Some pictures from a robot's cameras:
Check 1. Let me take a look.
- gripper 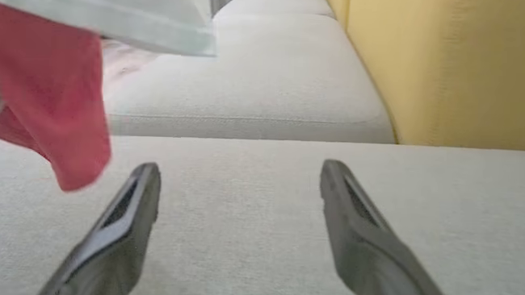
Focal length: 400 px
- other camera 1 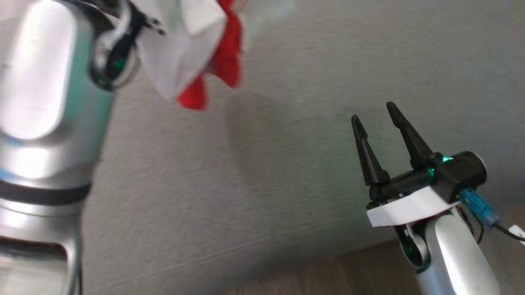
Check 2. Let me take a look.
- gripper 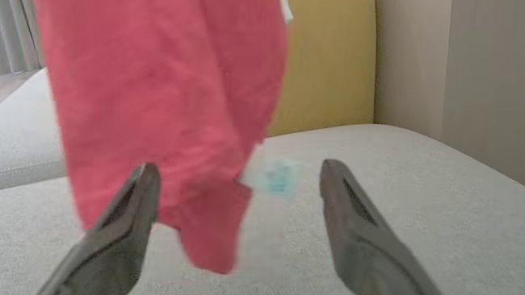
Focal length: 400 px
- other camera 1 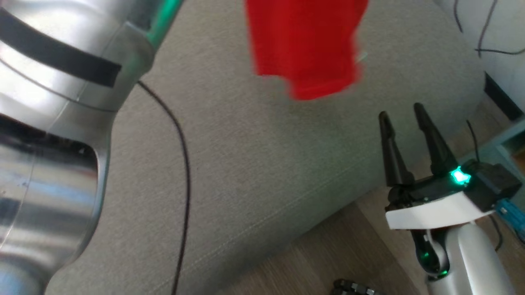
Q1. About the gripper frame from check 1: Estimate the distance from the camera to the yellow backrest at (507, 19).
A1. The camera is 515 millimetres from the yellow backrest at (507, 19).

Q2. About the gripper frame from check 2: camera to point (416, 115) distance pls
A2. Depth: 674 millimetres.

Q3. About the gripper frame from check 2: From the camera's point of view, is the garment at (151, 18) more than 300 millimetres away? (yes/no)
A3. no

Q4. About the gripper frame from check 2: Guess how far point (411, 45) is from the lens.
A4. Roughly 654 millimetres.

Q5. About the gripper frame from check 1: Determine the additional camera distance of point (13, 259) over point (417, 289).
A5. Point (13, 259) is 239 millimetres farther back.

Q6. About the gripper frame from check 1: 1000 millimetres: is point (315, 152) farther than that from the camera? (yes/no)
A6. no

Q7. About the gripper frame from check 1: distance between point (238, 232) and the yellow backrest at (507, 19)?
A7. Straight line: 442 millimetres.

